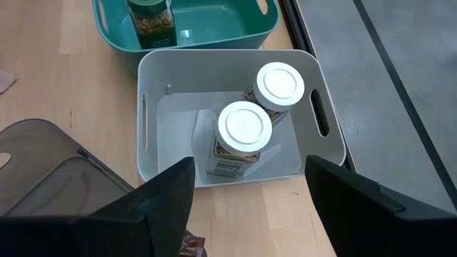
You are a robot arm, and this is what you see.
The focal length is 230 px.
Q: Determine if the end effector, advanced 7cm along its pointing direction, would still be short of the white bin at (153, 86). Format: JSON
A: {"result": true}
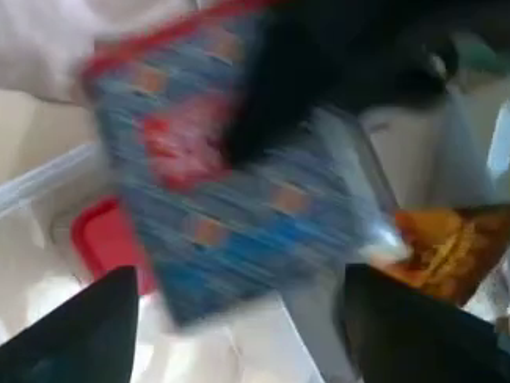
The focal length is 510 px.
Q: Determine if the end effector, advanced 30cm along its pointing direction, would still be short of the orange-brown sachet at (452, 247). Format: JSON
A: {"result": false}
